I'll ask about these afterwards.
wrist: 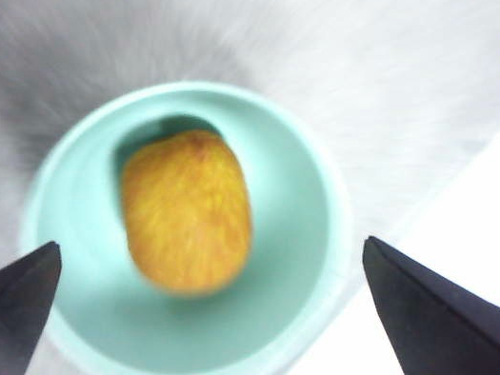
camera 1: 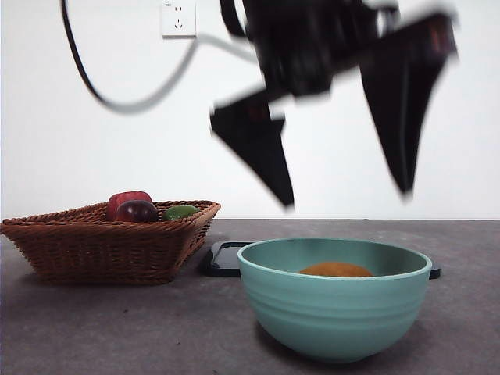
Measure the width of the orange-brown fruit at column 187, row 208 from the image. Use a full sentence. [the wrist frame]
To fit around the orange-brown fruit at column 187, row 208, the fingers should spread 2.1 inches.
